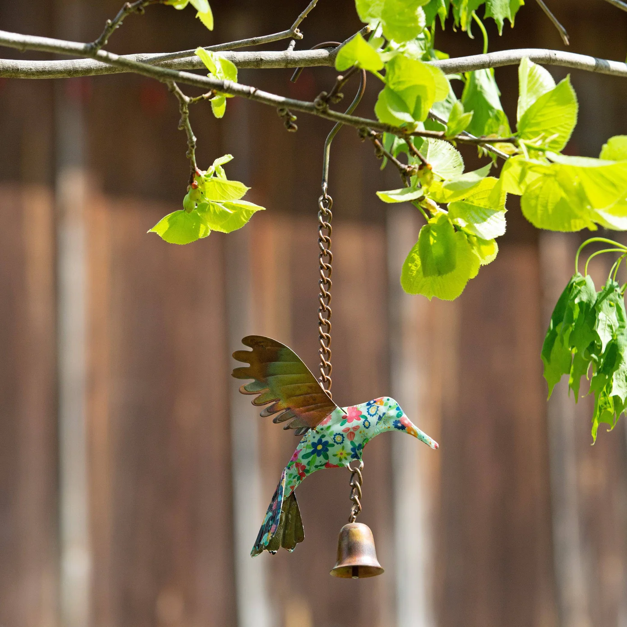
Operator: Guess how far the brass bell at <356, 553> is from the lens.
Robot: 887 mm
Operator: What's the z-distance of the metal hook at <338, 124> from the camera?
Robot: 831 mm
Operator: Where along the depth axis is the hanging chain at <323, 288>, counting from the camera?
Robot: 932 mm
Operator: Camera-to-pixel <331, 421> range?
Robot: 872 mm
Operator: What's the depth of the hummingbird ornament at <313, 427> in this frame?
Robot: 873 mm
